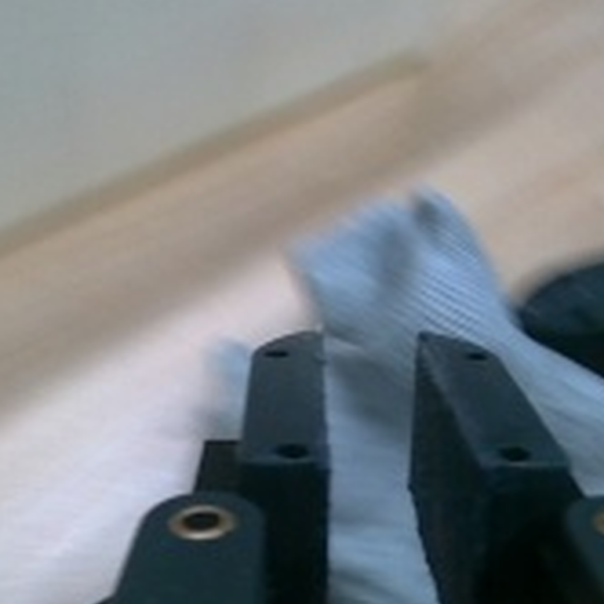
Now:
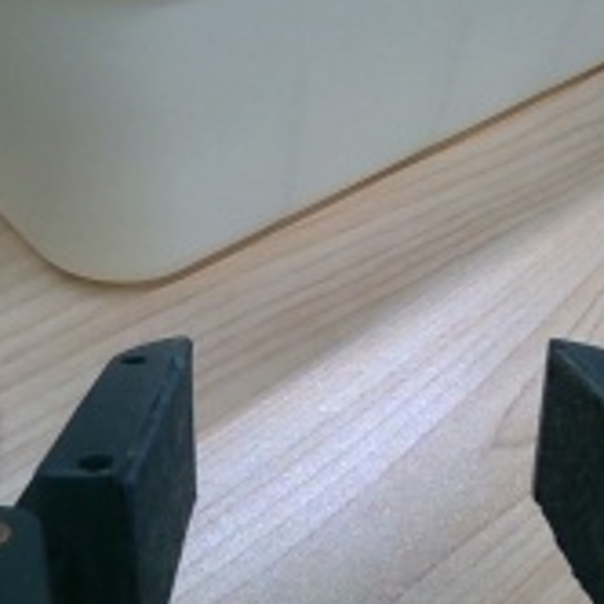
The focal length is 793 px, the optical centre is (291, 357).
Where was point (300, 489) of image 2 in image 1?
out of view
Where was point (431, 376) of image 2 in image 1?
out of view
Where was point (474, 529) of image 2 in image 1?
out of view
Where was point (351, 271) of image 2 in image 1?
out of view
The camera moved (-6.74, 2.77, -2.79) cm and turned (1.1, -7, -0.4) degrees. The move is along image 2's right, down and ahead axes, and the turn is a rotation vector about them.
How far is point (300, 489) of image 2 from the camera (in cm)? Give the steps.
Same point in image 1: out of view, so can't triangulate
Estimated depth ≈ 15.5 cm
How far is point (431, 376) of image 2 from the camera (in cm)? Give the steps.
Same point in image 1: out of view, so can't triangulate
Estimated depth ≈ 17.8 cm
